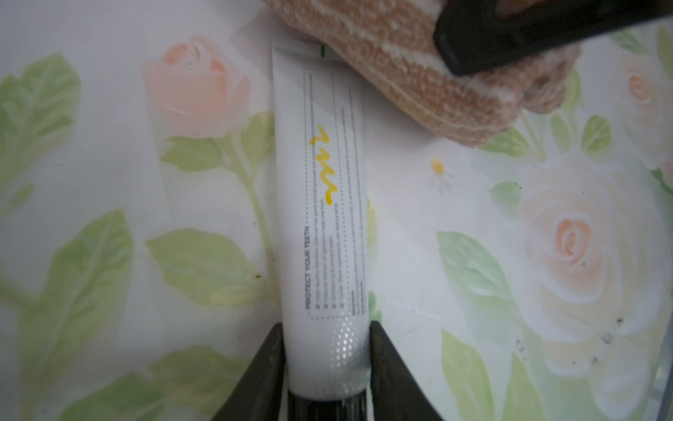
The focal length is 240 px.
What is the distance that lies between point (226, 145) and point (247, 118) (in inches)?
0.62

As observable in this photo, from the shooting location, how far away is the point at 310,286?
88mm

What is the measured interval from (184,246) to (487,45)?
12.1 cm

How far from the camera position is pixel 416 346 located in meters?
0.11

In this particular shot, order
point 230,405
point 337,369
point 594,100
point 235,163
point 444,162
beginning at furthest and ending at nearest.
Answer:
1. point 594,100
2. point 444,162
3. point 235,163
4. point 337,369
5. point 230,405

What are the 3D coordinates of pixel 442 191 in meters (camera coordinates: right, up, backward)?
(0.060, 0.007, -0.126)

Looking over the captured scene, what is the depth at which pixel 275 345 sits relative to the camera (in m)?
0.08

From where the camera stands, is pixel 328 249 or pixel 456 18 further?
pixel 328 249

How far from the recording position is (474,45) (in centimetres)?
6.6

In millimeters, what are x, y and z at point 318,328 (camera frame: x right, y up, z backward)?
(-5, -41, -84)

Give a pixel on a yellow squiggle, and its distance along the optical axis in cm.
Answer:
[324, 164], 10.4 cm

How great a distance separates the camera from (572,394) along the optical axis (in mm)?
121

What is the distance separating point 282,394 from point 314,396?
1.9 centimetres

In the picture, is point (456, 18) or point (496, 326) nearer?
point (456, 18)

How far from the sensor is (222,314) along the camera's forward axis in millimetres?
93

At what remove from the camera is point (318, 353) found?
0.08 m

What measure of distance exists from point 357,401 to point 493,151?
0.460ft

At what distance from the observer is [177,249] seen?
94 mm
